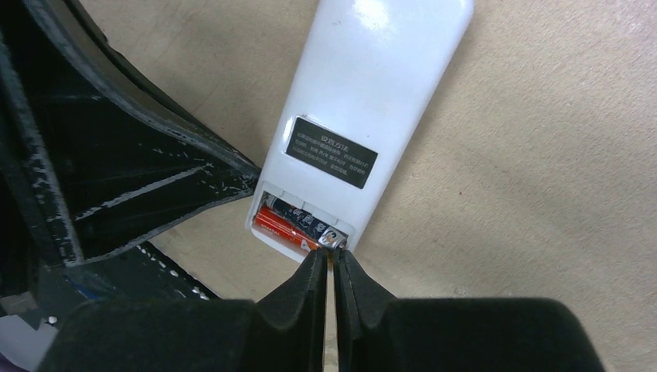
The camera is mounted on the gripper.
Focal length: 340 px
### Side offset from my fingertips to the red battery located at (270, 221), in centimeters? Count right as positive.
-2.9

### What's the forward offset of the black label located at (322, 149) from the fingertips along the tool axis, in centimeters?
2.7

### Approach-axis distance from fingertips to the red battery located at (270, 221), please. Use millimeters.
17

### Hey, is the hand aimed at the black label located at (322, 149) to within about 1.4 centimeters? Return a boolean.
False

